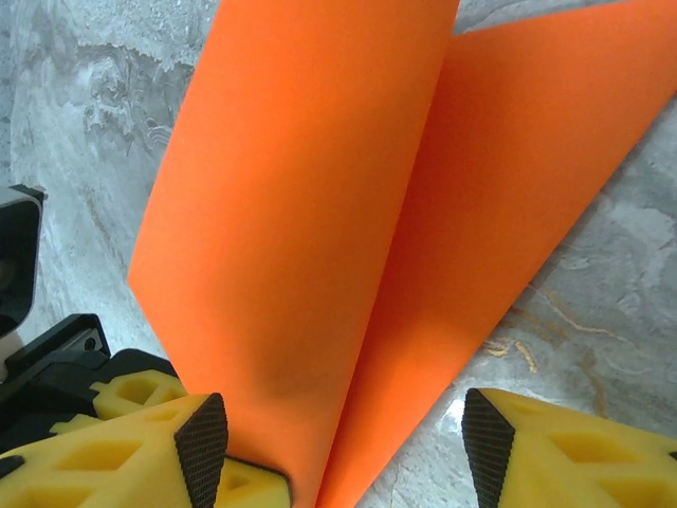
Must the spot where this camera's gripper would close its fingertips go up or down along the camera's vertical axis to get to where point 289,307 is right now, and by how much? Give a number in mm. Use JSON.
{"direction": "up", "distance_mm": 23}

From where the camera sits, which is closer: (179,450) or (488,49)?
(179,450)

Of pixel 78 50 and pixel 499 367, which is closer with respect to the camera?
pixel 499 367

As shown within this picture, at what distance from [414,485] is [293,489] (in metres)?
0.039

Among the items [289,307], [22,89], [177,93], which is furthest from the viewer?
[22,89]

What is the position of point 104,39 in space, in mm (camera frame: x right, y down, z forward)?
(-175, -159, 303)

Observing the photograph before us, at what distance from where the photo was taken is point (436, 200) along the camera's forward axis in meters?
0.113

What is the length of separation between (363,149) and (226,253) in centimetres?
3.6

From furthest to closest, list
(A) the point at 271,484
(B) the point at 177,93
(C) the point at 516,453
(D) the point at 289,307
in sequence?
(B) the point at 177,93 → (A) the point at 271,484 → (D) the point at 289,307 → (C) the point at 516,453

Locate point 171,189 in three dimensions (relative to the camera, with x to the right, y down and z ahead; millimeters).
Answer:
(-34, -13, 84)

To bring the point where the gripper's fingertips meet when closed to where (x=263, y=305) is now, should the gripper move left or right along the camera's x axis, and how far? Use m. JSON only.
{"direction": "left", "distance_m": 0.018}

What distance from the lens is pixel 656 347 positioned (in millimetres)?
89

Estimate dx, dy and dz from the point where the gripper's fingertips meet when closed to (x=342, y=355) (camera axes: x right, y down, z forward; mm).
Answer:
(-1, -10, 10)

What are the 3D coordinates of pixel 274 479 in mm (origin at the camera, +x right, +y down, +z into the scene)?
(-18, 63, 115)

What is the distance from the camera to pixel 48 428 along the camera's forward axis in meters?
0.110

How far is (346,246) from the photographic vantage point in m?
0.091

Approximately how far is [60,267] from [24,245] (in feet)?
1.114

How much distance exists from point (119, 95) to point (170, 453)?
0.957 feet

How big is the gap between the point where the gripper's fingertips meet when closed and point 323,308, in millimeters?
24

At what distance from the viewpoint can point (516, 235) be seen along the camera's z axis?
10.4cm

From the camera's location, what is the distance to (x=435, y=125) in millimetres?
112

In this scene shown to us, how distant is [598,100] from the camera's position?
9.2cm

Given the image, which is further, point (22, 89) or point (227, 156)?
point (22, 89)

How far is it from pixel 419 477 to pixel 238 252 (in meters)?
0.096

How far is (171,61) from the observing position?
0.233 meters

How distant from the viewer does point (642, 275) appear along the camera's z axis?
0.090 meters

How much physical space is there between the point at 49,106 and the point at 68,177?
96 mm
